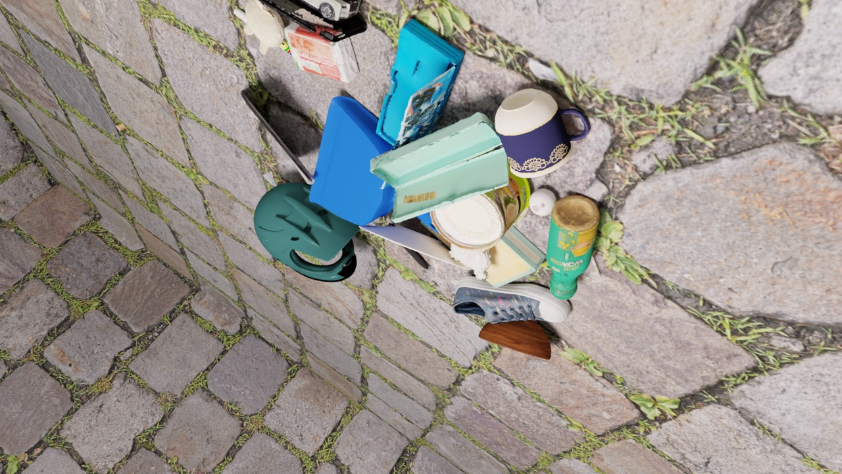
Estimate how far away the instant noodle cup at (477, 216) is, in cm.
91.5
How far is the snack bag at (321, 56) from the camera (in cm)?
95.1
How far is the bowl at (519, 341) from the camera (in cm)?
120.2
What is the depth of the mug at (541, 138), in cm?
76.6
